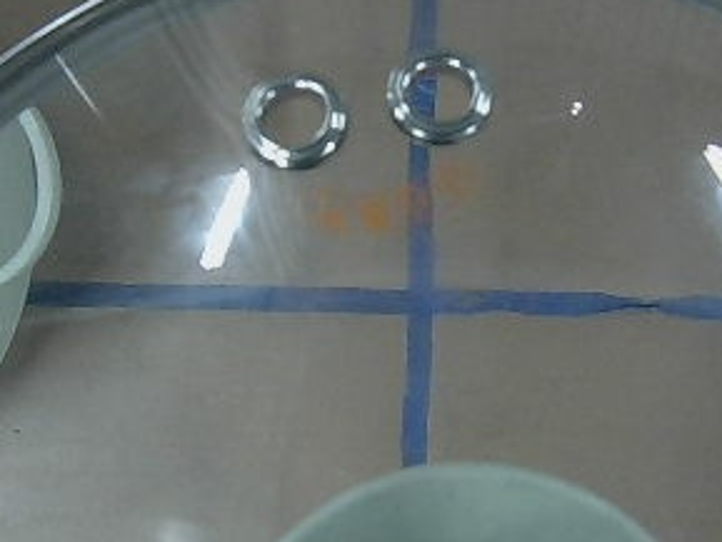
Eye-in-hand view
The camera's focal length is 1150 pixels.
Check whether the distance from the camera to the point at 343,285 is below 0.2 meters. No
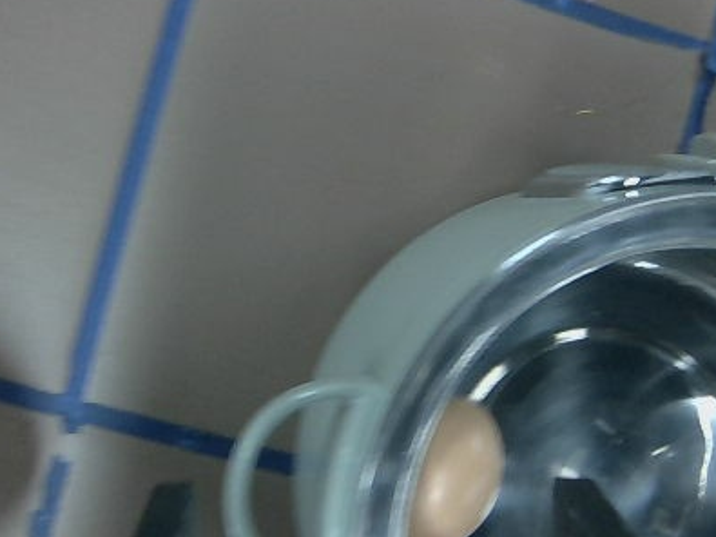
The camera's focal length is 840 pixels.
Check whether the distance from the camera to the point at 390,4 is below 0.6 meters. Yes
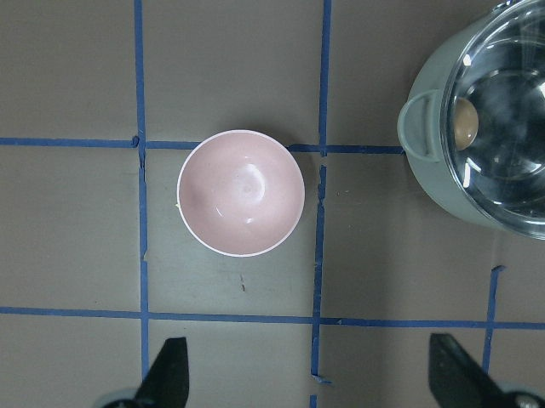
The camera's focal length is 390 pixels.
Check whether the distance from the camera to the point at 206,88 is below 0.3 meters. No
